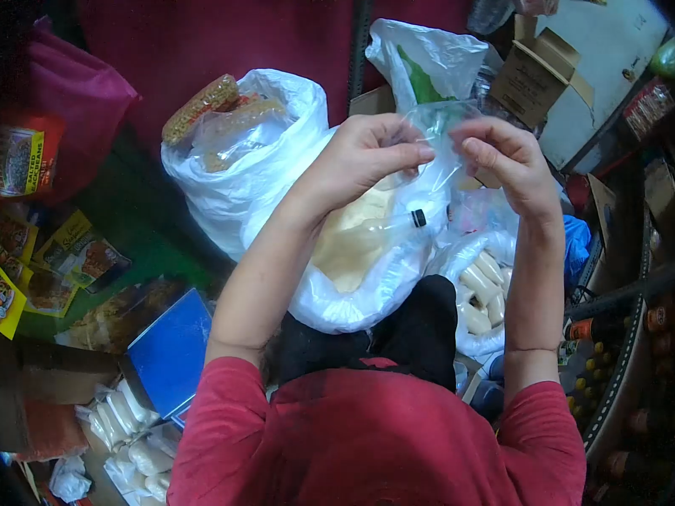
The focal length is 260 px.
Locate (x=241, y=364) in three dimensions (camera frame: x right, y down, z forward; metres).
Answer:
(-0.104, 0.117, 0.245)

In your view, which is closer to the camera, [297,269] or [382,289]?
[297,269]

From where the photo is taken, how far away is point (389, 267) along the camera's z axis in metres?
0.424

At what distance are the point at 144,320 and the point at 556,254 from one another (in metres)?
0.880

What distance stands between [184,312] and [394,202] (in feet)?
1.881

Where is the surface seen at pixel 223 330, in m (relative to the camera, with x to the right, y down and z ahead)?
(-0.127, 0.085, 0.261)

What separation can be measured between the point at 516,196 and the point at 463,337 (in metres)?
0.527

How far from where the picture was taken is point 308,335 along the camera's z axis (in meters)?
0.501

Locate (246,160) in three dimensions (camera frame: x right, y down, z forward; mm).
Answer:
(-145, -146, 377)

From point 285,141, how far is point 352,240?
22.7cm

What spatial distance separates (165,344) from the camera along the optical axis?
57.0cm

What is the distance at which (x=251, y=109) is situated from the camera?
1.461 ft

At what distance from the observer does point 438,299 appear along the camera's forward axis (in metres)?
0.566

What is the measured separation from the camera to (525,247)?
0.228 m

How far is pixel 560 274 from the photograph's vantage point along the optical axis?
8.20 inches

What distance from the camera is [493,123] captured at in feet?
0.571

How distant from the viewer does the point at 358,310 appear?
36.9cm

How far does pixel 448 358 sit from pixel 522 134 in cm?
46.5

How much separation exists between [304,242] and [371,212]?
29.0 cm
